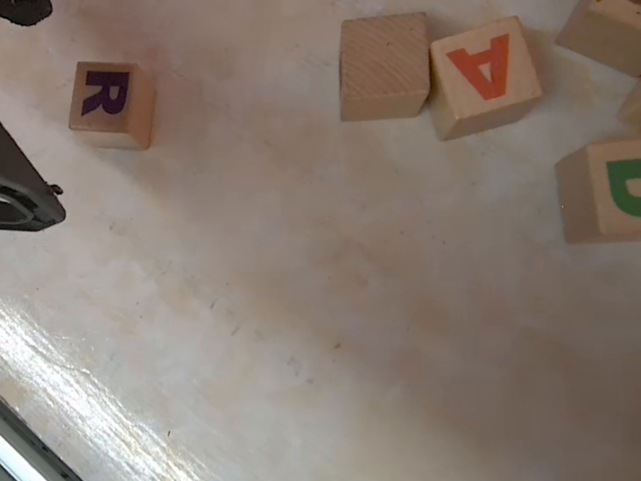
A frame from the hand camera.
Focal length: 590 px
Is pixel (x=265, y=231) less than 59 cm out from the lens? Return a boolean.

true

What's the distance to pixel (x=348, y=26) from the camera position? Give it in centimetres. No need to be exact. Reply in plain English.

Close to 24 cm.

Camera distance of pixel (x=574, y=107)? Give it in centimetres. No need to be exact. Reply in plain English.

Estimated at 27 cm.

